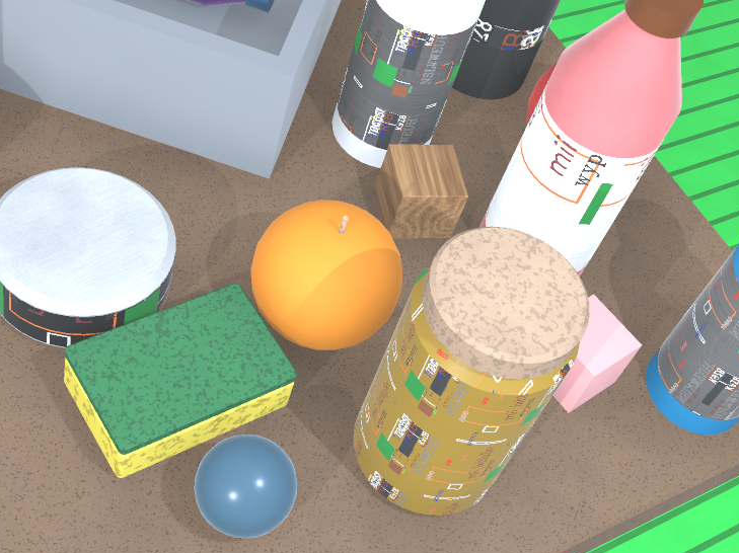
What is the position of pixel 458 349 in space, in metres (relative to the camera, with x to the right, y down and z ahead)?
(0.033, 0.027, 0.444)

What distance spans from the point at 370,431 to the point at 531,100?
0.773ft

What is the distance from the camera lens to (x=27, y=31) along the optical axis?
59.4 cm

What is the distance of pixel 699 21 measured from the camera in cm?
201.6

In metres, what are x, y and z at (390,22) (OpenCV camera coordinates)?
(0.010, -0.123, 0.583)

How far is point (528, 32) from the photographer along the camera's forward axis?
0.671 m

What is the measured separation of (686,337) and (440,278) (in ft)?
0.577

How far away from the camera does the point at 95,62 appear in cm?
59.9

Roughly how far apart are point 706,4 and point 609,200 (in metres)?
1.605

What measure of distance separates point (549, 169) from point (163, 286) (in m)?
0.187

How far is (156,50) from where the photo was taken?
1.915ft

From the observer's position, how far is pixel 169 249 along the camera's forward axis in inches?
21.70

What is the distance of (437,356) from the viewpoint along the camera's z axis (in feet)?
1.485

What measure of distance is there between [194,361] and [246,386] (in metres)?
0.026

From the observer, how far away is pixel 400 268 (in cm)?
55.7

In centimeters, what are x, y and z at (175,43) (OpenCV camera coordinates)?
(-9.3, -11.2, 57.7)

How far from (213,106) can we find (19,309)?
14.6cm

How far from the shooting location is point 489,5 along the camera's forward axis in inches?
25.87
